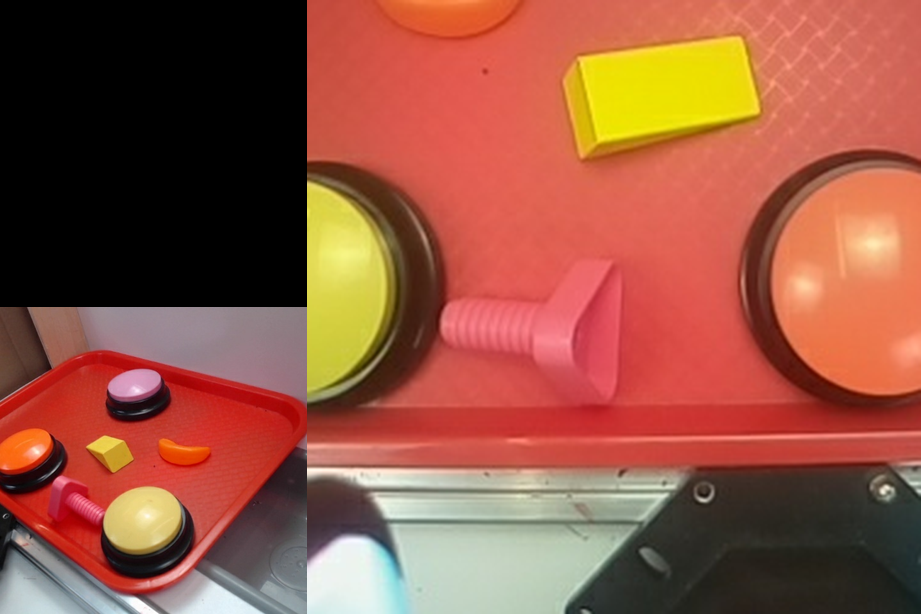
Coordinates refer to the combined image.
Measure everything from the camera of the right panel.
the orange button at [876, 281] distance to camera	0.25 meters.
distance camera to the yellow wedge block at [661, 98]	0.27 meters.
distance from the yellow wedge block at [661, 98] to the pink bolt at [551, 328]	0.08 meters.
